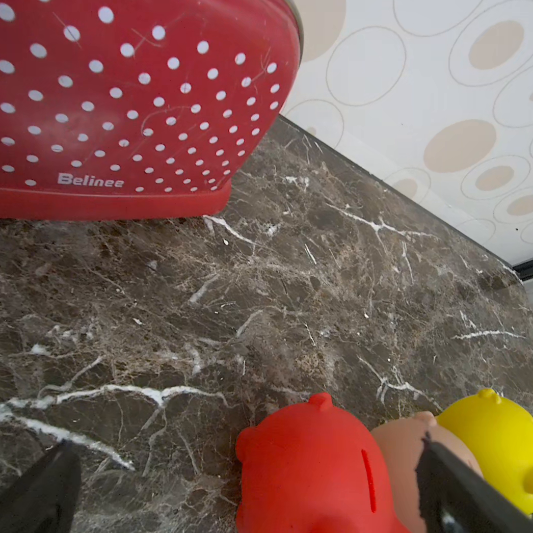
In the tool frame, the red polka-dot toaster at pixel x=69, y=91 is offset from the fingertips by nine centimetres to the left, eight centimetres up and thirteen centimetres forward.
